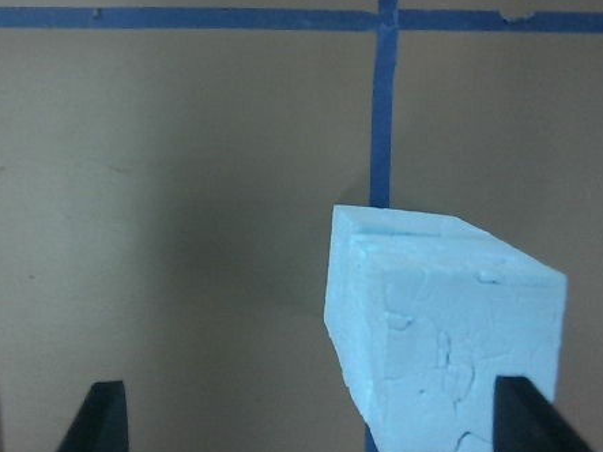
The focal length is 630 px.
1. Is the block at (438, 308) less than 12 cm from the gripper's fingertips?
yes
